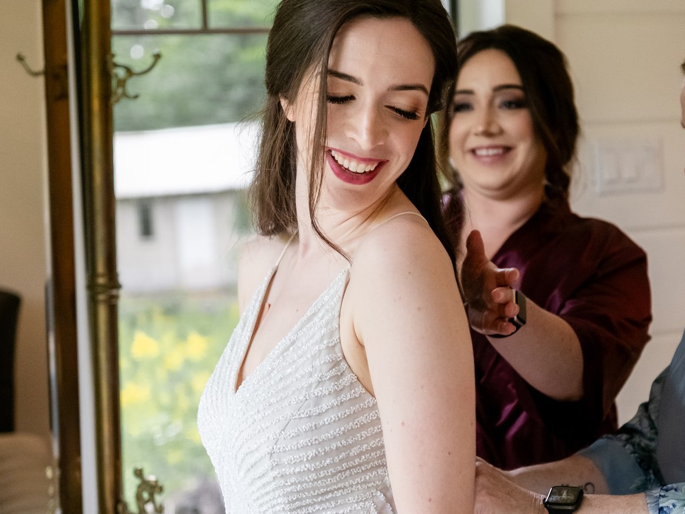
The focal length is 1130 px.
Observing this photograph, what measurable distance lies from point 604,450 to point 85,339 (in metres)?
1.10

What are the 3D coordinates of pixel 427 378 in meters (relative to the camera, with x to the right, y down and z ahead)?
(0.08, 0.11, 1.04)

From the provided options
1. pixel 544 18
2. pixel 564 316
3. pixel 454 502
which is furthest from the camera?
pixel 544 18

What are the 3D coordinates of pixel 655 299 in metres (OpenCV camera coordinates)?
(0.75, 0.10, 2.67)

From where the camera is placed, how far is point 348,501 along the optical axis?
116 centimetres

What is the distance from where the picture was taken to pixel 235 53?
261cm

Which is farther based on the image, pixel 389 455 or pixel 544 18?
pixel 544 18

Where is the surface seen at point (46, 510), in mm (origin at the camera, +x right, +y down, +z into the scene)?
(-486, 417, 1869)

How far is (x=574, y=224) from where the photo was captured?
6.29ft

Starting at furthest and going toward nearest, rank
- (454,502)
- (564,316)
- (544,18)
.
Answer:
(544,18) > (564,316) > (454,502)

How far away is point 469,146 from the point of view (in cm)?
194

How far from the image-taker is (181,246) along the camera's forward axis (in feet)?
8.85

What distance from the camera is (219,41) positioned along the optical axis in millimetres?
2597

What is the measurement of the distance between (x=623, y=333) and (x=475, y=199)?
36cm

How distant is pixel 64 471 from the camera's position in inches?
74.3

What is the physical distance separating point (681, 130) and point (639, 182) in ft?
0.66

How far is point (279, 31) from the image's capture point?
1212 mm

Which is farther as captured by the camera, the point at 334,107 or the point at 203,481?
the point at 203,481

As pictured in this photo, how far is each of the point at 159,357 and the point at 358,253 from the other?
1.64 metres

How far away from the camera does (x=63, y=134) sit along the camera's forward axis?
6.03 ft

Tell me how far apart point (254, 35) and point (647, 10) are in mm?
913

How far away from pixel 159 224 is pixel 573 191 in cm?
97

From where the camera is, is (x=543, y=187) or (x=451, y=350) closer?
(x=451, y=350)
